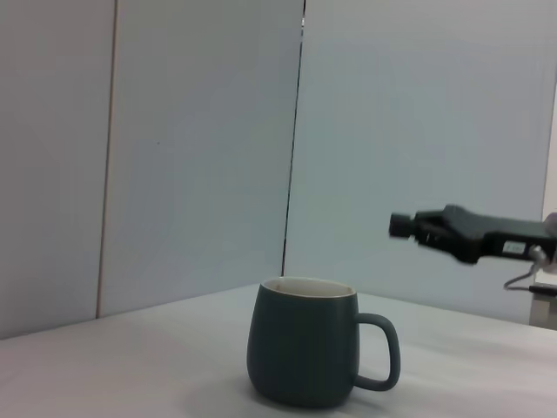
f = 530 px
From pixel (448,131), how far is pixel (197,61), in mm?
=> approx. 366 mm
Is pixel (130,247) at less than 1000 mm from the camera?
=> yes
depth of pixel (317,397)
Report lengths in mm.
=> approx. 404 mm
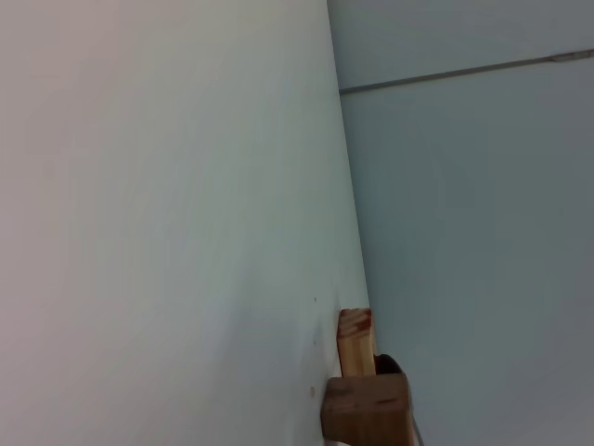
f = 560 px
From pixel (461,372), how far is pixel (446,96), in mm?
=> approx. 251 mm
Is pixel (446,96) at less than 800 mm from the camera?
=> yes
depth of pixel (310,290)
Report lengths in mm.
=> approx. 214 mm
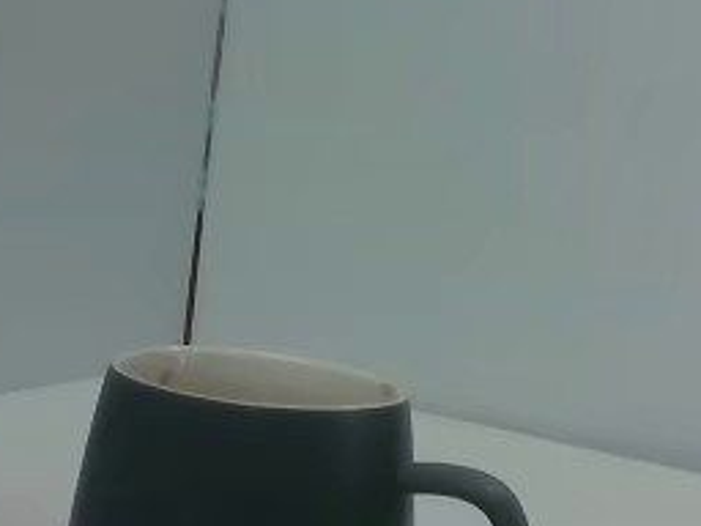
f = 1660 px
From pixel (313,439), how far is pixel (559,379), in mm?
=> approx. 435 mm
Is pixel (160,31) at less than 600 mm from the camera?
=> no
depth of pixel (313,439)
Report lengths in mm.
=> approx. 411 mm
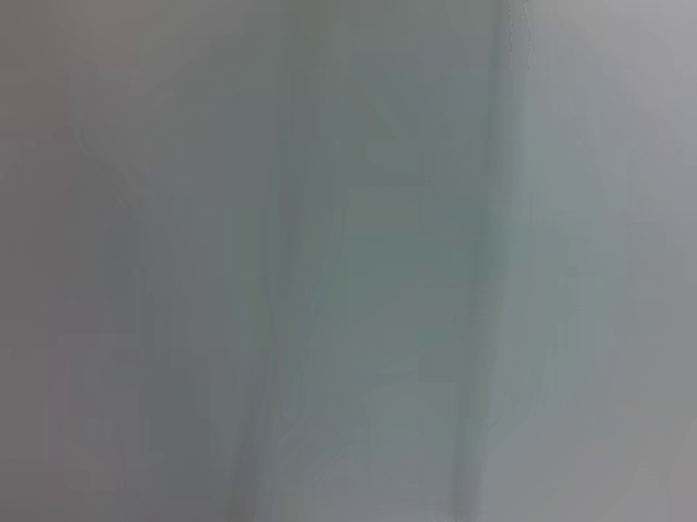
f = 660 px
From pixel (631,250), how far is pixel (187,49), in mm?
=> approx. 437 mm
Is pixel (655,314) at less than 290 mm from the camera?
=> no
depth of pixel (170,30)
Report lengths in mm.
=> approx. 465 mm
